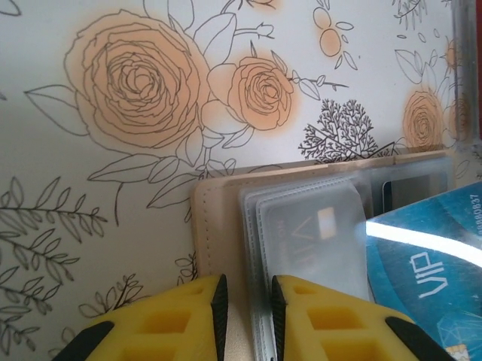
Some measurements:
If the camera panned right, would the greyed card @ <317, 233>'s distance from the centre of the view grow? no
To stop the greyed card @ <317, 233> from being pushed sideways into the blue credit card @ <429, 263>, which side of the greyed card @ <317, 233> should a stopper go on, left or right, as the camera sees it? right
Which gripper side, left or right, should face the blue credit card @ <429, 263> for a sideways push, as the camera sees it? right
